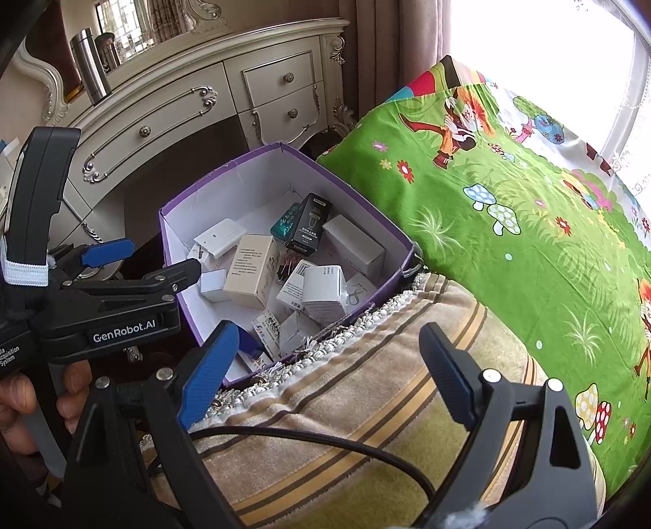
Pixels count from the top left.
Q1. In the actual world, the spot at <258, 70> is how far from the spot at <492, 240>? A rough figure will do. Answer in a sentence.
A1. As the crow flies, the spot at <258, 70> to the spot at <492, 240> is 59 cm.

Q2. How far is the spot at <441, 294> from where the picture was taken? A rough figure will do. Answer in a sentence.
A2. Measured from the camera, the spot at <441, 294> is 20 cm away.

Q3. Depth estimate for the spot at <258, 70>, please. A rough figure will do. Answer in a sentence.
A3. From where the picture was taken, the spot at <258, 70> is about 46 cm away.

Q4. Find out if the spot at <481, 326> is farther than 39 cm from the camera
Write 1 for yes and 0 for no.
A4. 0

